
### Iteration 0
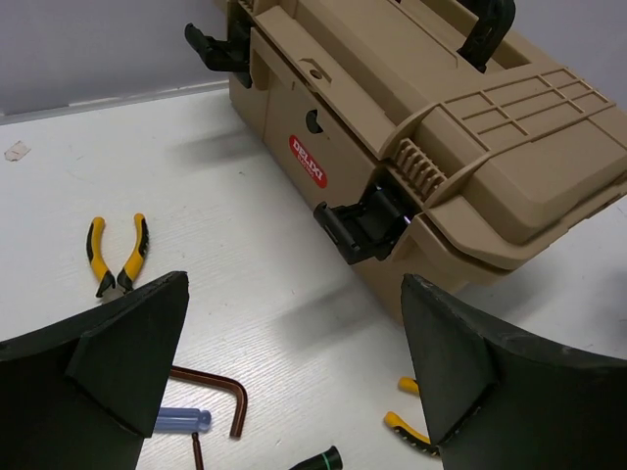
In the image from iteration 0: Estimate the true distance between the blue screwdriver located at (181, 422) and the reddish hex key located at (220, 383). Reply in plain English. Roughly 45 mm.
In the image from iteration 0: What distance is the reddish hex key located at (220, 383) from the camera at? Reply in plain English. About 350 mm.

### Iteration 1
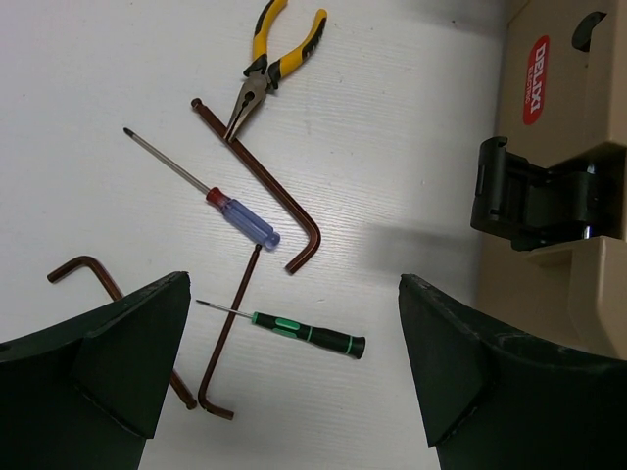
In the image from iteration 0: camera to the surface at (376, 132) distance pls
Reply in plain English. Estimated at 299 mm.
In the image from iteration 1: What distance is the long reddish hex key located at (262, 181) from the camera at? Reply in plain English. Depth: 349 mm.

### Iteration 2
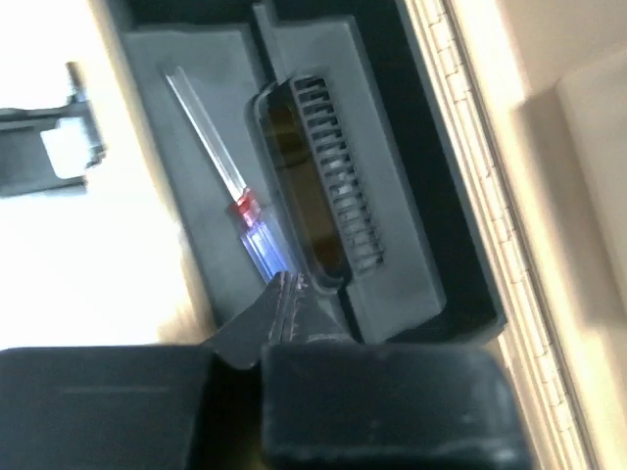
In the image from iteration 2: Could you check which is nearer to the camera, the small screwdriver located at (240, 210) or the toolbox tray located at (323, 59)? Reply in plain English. The small screwdriver is closer.
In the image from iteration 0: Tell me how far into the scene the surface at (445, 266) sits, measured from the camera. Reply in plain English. About 275 mm.
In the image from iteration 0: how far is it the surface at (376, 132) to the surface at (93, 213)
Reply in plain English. About 324 mm, straight-line.
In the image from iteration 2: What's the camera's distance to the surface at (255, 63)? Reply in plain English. I'd say 256 mm.
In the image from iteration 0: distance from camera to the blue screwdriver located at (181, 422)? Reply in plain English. It's 324 mm away.
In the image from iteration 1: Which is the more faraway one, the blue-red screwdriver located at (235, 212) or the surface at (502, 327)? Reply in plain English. The blue-red screwdriver located at (235, 212), it's more distant.
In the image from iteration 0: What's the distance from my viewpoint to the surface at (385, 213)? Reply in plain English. 307 mm or so.
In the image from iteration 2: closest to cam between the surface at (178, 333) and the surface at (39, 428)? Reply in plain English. The surface at (39, 428), I think.
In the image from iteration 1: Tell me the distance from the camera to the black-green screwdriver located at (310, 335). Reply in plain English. About 323 mm.
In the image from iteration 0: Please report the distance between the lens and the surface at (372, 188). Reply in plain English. Close to 323 mm.
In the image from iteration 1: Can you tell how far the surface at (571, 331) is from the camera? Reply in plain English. Roughly 225 mm from the viewpoint.
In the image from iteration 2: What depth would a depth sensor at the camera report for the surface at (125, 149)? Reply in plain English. That's 174 mm.
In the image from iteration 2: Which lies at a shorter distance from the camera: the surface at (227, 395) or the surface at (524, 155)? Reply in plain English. Pretty sure it's the surface at (227, 395).
